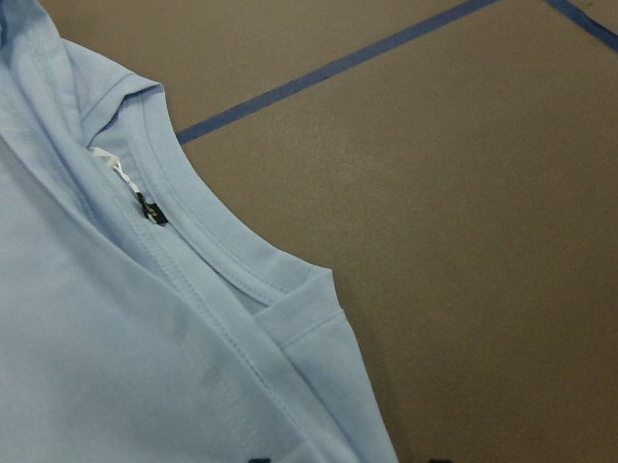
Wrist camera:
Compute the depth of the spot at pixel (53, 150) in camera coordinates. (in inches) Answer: 9.8 in.
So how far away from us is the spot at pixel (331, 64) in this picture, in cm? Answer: 27.0 cm.
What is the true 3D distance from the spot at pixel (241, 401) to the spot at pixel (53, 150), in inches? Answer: 6.7 in.
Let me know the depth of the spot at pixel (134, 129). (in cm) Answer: 26.2 cm.
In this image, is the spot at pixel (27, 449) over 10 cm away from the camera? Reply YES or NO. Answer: YES.
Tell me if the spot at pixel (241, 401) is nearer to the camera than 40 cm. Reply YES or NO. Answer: YES.
